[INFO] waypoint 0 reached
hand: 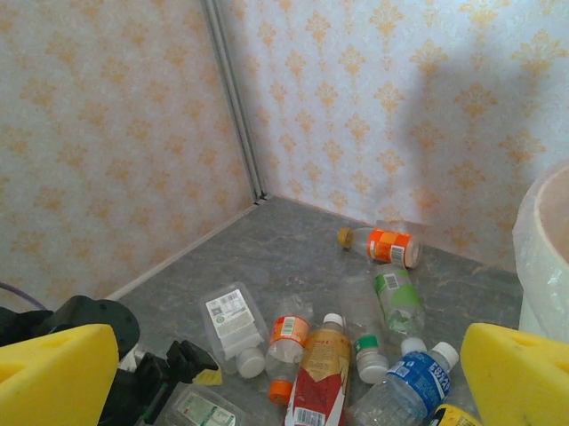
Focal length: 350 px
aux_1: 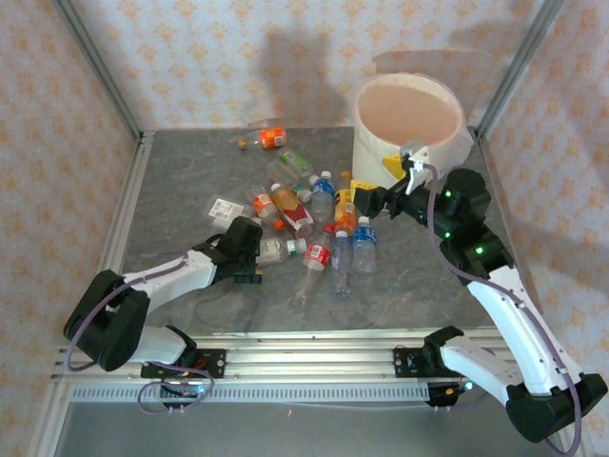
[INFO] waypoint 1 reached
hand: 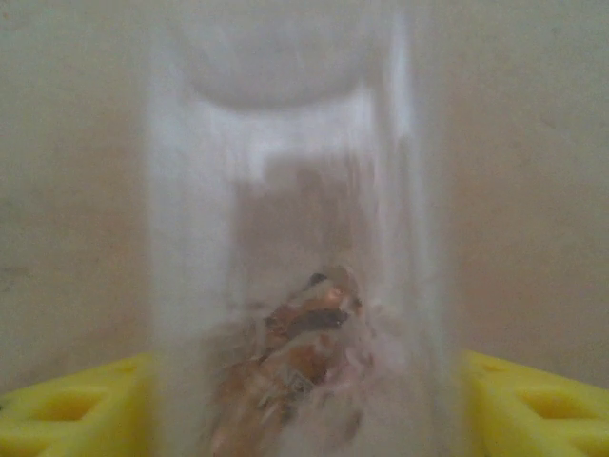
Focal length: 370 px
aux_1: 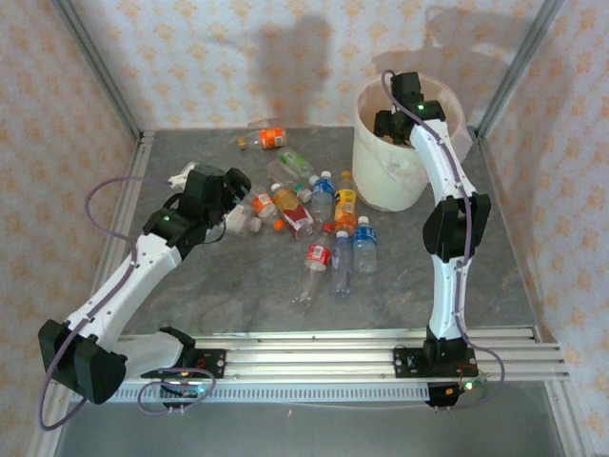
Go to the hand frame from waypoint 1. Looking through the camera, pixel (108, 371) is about 77 mm away.
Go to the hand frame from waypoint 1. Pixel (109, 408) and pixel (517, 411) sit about 69 mm from each other.
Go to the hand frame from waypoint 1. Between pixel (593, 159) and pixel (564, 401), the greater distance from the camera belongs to pixel (593, 159).
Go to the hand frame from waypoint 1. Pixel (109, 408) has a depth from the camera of 64 mm.
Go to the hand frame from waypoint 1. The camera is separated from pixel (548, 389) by 70 mm.
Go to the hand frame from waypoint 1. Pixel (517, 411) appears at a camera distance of 62 mm.
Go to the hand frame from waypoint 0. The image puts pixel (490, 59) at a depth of 471 mm.
